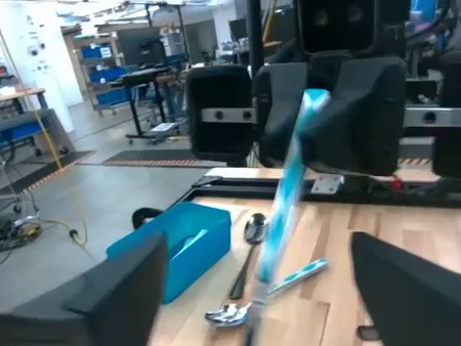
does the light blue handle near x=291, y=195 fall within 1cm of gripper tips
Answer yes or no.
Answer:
No.
